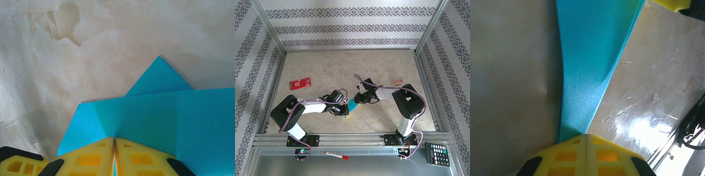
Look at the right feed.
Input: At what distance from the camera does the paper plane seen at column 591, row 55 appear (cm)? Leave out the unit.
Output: 7.8
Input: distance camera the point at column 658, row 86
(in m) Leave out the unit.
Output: 0.151
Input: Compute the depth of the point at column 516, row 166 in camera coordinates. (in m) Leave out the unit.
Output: 0.070
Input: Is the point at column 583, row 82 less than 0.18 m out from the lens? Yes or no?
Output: Yes
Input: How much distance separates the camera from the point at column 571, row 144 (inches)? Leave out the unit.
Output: 3.0
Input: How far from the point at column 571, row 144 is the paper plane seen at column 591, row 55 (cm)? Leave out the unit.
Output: 4.9
